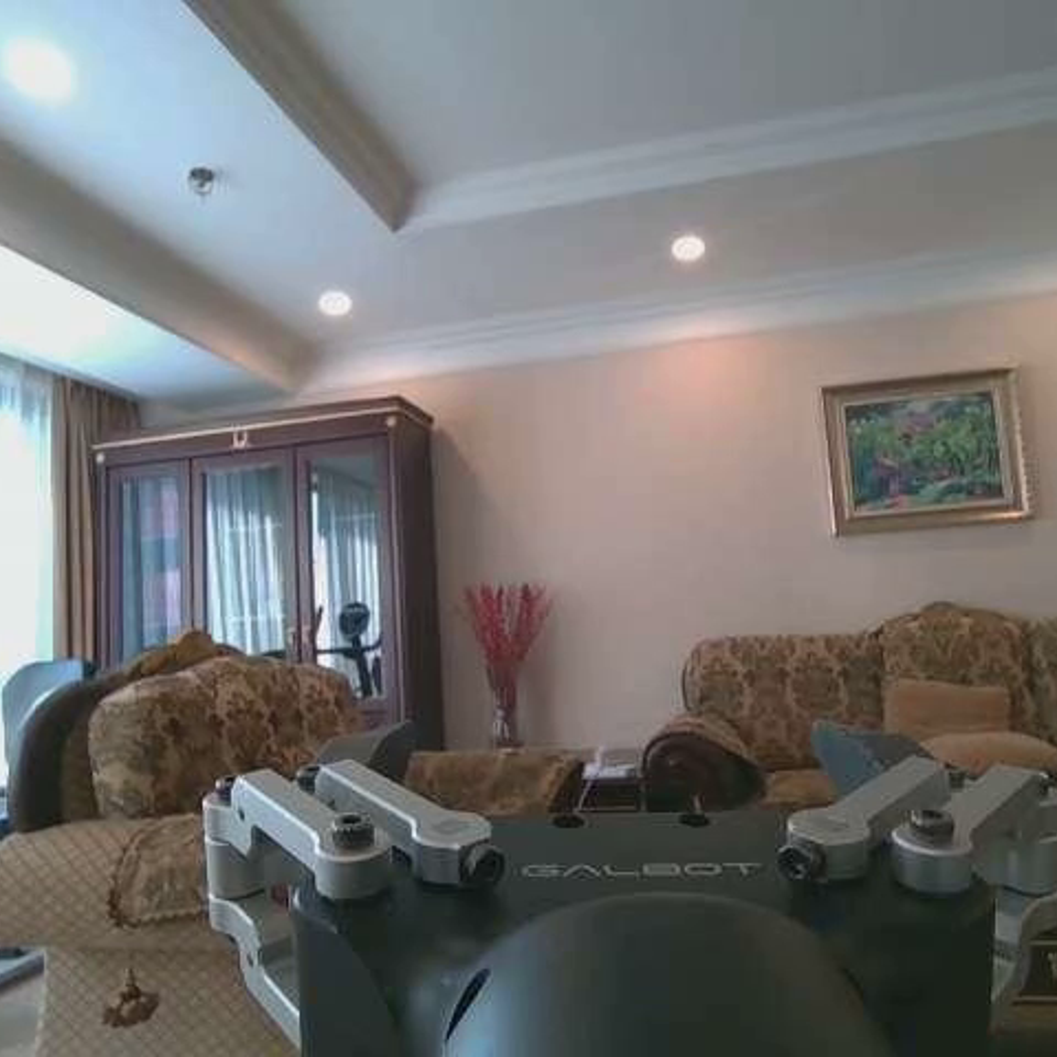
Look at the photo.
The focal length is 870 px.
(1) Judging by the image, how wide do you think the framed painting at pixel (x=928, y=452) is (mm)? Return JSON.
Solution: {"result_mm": 767}
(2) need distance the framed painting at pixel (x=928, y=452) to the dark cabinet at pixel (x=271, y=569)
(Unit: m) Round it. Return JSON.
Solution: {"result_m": 2.84}
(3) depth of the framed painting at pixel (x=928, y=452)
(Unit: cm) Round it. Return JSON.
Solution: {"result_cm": 360}
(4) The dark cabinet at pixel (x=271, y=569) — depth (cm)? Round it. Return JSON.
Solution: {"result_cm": 378}
